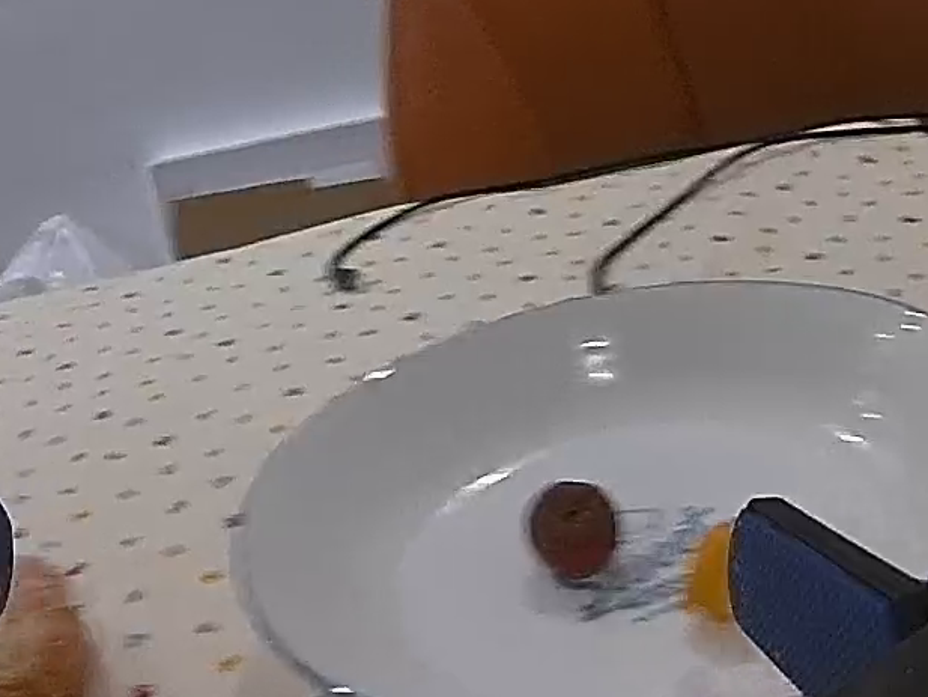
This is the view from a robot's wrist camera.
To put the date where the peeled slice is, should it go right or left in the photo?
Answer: Left.
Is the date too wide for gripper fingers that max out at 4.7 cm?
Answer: No.
